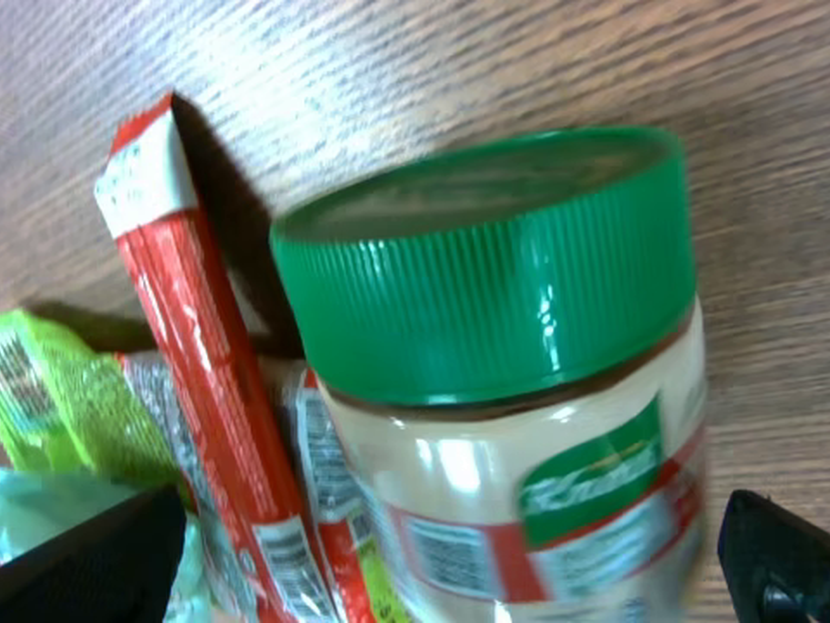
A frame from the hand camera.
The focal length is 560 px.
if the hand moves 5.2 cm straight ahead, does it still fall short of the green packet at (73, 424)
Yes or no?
Yes.
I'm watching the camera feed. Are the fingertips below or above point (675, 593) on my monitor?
The fingertips appear above point (675, 593) in the frame.
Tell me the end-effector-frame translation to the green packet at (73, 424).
Go 13.5 cm to the left, 4.9 cm down and 9.1 cm forward.
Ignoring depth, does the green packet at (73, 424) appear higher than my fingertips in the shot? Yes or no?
Yes.
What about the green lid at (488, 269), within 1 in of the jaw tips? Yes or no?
No.
